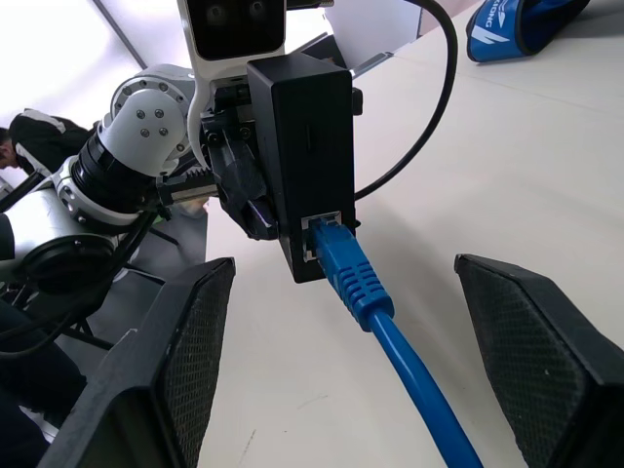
> Which of the surface at column 337, row 244 or the surface at column 65, row 290 is the shorter distance from the camera? Use a full sentence.
Measured from the camera, the closer of the surface at column 337, row 244 and the surface at column 65, row 290 is the surface at column 337, row 244.
> What's nearer the camera in this picture, the surface at column 208, row 392 or the surface at column 247, row 189? Use a full sentence.
The nearer to the camera, of the surface at column 208, row 392 and the surface at column 247, row 189, is the surface at column 208, row 392.
> From the camera, how far is the surface at column 495, row 315? (Unit: cm) Use a full sentence.
From the lens, the surface at column 495, row 315 is about 8.2 centimeters away.
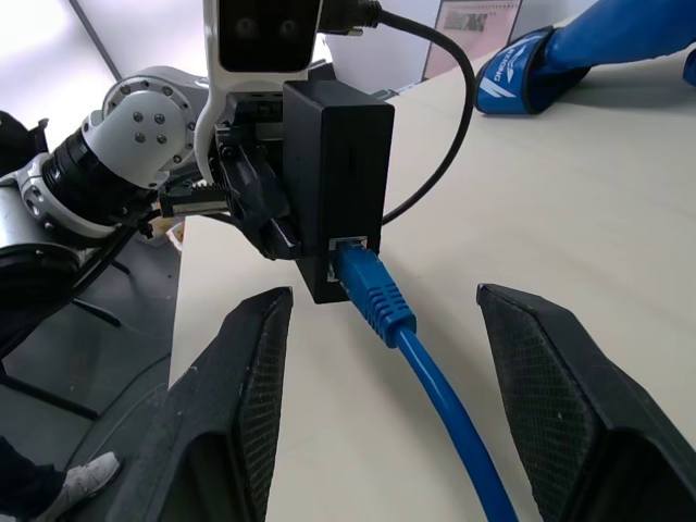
> Which of the surface at column 592, row 424 or the surface at column 530, row 116 is the shorter distance from the camera? Use a full sentence.
Measured from the camera, the closer of the surface at column 592, row 424 and the surface at column 530, row 116 is the surface at column 592, row 424.
> What's nearer the camera in this picture, the surface at column 463, row 434 or the surface at column 559, row 259? Use a full sentence.
The nearer to the camera, of the surface at column 463, row 434 and the surface at column 559, row 259, is the surface at column 463, row 434.
> From the camera, how far is the surface at column 107, row 240? (Unit: cm) Use a full sentence.
From the lens, the surface at column 107, row 240 is about 29.0 centimeters away.
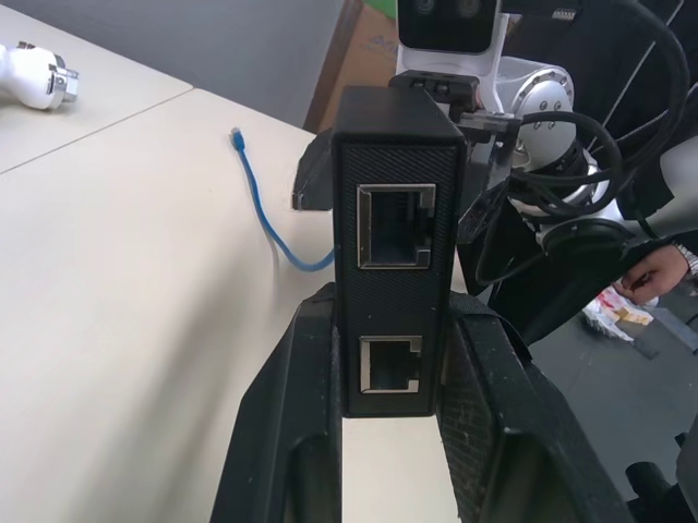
> Which of the box at column 396, row 217 or the surface at column 113, row 369 is the shorter distance from the camera? Use a full sentence.
Measured from the camera, the closer of the box at column 396, row 217 and the surface at column 113, row 369 is the box at column 396, row 217.
> What's nearer the camera in this picture, the surface at column 159, row 418 or the surface at column 517, row 73? Use a full sentence.
The nearer to the camera, of the surface at column 159, row 418 and the surface at column 517, row 73, is the surface at column 159, row 418.
> From the camera, how far is the surface at column 243, row 240? (Unit: cm) Use a full sentence.
From the lens, the surface at column 243, row 240 is about 35.7 centimeters away.
